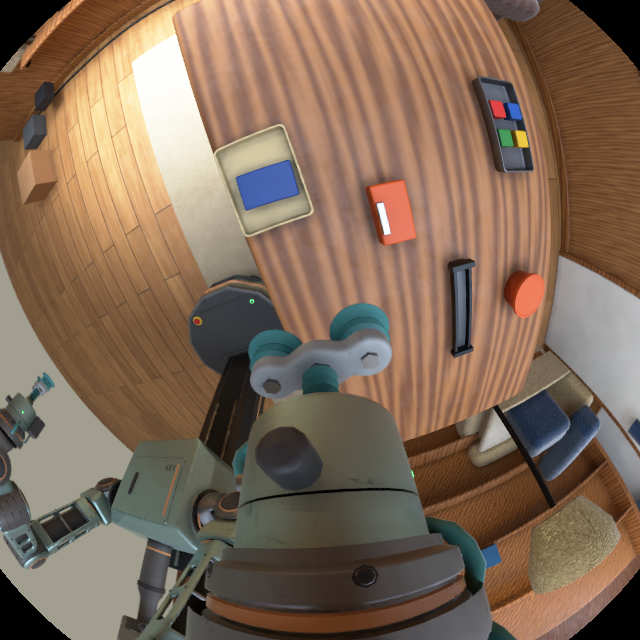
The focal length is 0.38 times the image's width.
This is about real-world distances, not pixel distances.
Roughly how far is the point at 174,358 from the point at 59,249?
1309 millimetres

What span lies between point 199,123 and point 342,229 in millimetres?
1126

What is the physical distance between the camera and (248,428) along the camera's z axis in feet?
2.474

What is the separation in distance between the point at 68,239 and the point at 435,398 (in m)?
2.280

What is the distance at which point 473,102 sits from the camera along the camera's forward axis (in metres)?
0.261

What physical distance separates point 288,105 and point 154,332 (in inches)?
62.94

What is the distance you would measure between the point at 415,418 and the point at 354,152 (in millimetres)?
683

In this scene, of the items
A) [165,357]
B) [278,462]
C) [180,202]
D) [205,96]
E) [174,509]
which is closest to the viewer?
[278,462]

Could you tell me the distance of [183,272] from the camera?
1214 millimetres

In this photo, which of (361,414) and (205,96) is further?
(205,96)

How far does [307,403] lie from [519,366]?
2.722ft

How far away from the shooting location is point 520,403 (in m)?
0.938

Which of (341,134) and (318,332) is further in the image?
(318,332)

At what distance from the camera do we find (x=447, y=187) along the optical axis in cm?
35.1

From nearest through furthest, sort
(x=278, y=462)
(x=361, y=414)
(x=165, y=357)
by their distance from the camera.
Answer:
1. (x=278, y=462)
2. (x=361, y=414)
3. (x=165, y=357)

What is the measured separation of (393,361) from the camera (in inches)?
20.86

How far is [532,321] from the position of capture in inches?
19.79

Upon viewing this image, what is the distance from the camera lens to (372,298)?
453 millimetres

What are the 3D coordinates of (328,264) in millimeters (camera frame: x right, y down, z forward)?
(15, -97, 418)

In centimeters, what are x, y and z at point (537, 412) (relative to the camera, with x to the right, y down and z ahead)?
(112.3, 47.7, 84.1)

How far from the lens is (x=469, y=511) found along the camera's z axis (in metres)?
1.039

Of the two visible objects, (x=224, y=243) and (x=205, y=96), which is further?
(x=224, y=243)

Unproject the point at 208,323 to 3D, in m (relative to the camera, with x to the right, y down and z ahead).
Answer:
(-0.536, 0.017, 1.092)
